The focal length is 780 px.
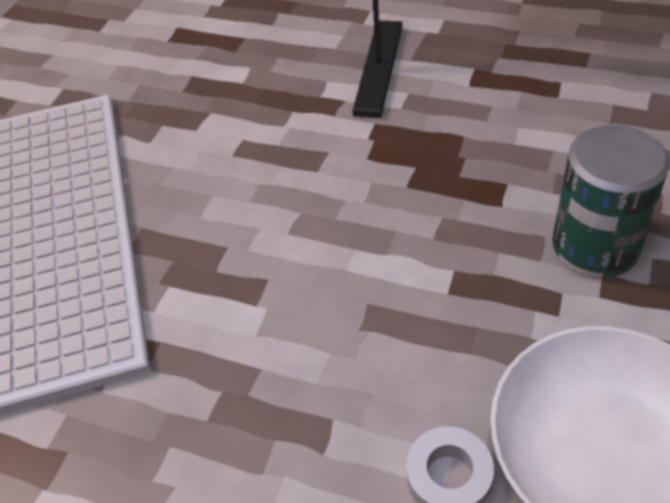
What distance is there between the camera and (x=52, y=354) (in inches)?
24.63

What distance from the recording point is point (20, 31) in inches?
37.84

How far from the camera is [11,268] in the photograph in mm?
692

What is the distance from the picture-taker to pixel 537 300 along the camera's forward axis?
2.093ft

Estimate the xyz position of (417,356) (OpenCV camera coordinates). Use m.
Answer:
(0.065, 0.083, 0.615)

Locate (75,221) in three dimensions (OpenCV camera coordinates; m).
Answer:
(-0.240, -0.027, 0.723)

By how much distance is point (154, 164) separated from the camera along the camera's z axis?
0.785 meters

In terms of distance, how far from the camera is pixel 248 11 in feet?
3.107

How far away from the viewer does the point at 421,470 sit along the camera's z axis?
0.534 metres

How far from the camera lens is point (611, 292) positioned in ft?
2.090

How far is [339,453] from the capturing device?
56.8 cm
